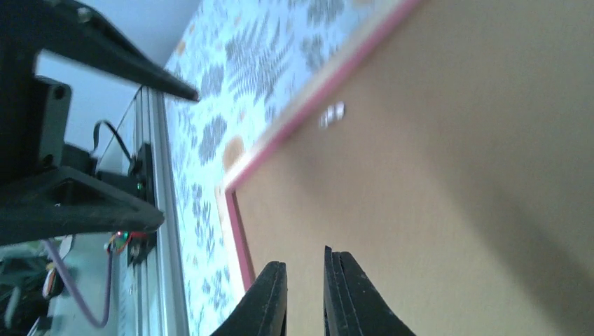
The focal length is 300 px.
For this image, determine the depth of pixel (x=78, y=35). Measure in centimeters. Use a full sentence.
Looking through the camera, pixel (x=78, y=35) is about 11.8 cm away.
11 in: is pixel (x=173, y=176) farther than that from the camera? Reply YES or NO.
YES
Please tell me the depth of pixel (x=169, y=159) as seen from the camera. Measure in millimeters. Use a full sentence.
The distance between the lens and pixel (x=169, y=159) is 434 mm.
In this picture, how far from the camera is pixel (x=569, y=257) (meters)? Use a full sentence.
The range from the camera to pixel (x=569, y=257) is 0.114 m.
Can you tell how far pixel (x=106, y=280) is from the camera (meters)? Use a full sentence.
The z-distance from the camera to pixel (x=106, y=280) is 0.453 m.
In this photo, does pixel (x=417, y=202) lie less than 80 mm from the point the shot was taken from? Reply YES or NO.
NO
